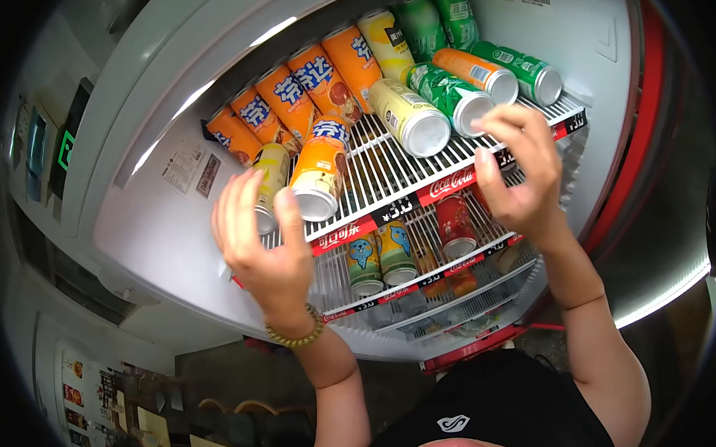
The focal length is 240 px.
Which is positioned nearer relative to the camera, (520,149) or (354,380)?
(520,149)

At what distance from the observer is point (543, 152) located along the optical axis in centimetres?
14.4

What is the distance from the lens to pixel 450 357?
3.304ft

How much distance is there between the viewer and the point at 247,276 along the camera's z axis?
191mm

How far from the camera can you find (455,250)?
1.222 ft

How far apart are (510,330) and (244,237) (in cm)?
130.4

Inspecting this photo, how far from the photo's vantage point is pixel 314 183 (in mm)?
231

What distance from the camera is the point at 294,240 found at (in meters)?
0.201

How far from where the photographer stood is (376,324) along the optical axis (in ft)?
1.917

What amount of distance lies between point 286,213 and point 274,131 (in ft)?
0.712

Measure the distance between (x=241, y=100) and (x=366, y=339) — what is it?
61.0 centimetres

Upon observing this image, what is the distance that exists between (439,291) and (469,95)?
1.673 feet

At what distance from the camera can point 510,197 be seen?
0.180 m

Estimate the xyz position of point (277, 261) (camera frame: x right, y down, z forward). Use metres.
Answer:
(-0.069, 0.033, 0.197)

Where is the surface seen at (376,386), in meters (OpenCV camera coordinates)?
(0.135, 1.207, 1.478)

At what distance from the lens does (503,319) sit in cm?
98.8

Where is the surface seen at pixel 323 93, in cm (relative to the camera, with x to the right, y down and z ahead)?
(-5.0, -18.7, 30.6)

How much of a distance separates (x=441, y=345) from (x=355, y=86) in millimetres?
1198

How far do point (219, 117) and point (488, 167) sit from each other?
0.370 metres
